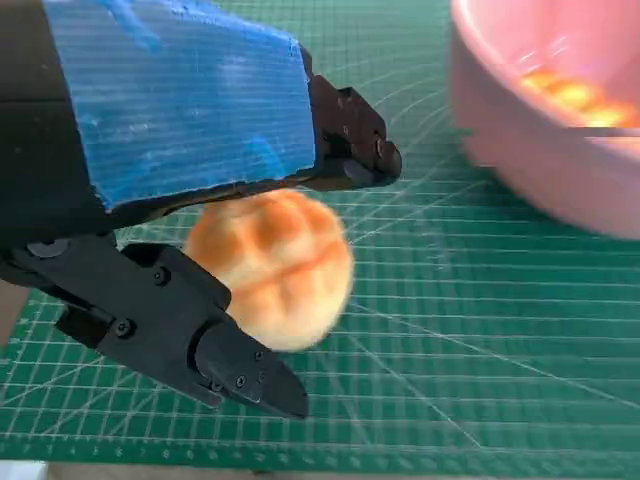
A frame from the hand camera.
From the viewpoint, the surface at x=466, y=302 is farther than the surface at x=258, y=275 by approximately 4.2cm.
Given the surface at x=267, y=429 and the surface at x=592, y=239, the farther one from the lens is the surface at x=592, y=239.
Between the surface at x=559, y=23 and the bun at x=270, y=264, the object deeper in the scene is the surface at x=559, y=23.
The z-distance from the camera to the surface at x=473, y=284 is 19.4cm.
The surface at x=116, y=385 lies at roughly 16.8cm from the camera.
The bun at x=270, y=264 lies at a distance from the surface at x=116, y=385 of about 8.9cm.
A straight line from the surface at x=267, y=429 to the surface at x=473, y=284 would be 11.8cm long.
As the crow flies, the surface at x=258, y=275 to the surface at x=466, y=302 is 10.4cm.
